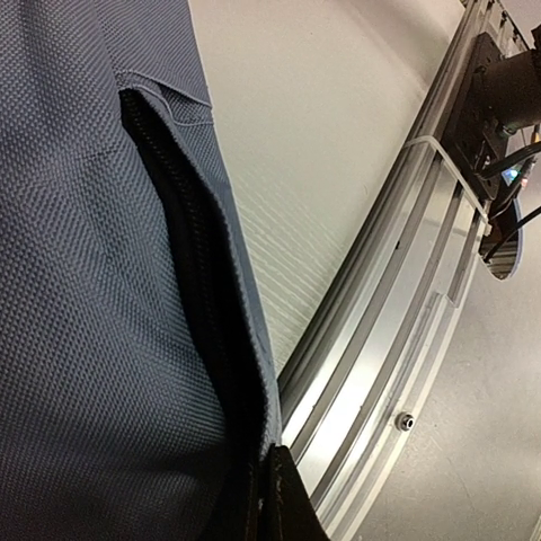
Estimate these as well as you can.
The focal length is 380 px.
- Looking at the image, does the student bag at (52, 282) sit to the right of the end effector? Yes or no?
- No
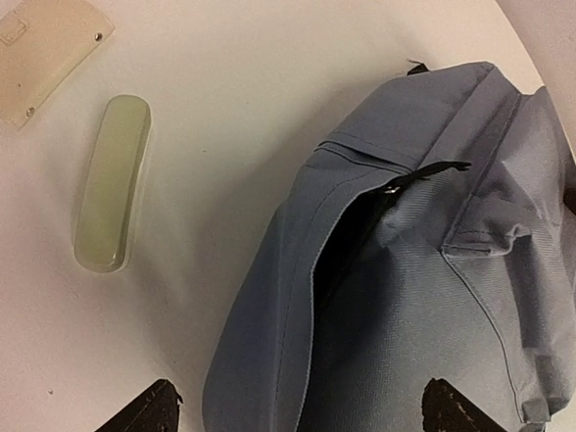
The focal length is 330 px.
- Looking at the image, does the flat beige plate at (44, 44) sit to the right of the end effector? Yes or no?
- No
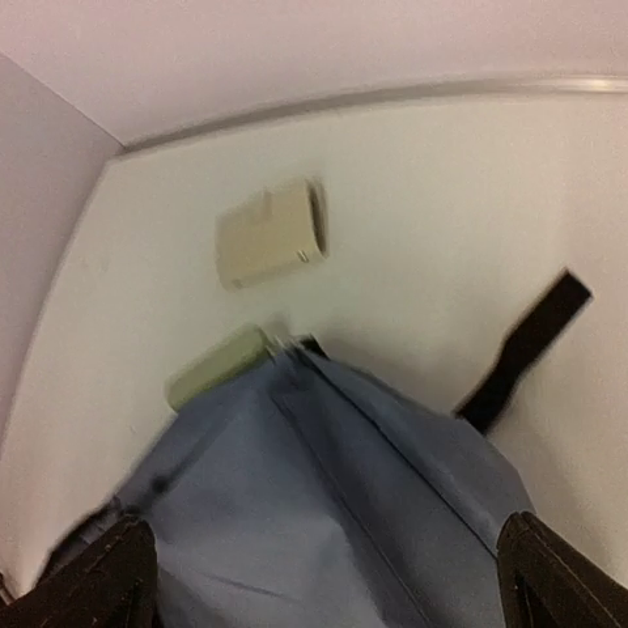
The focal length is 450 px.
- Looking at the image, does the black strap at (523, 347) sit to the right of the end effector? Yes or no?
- Yes
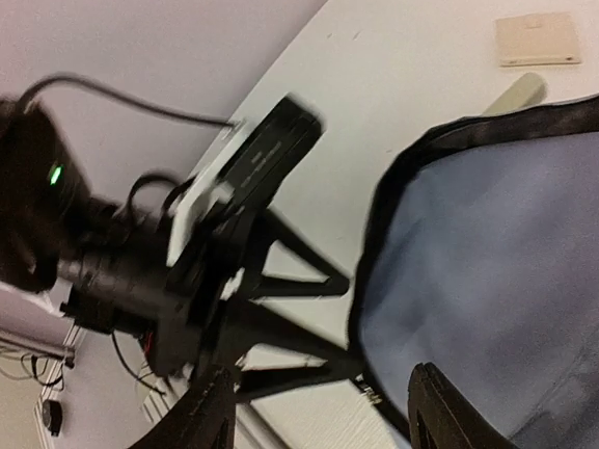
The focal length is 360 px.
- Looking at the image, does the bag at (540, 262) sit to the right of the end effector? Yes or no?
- Yes
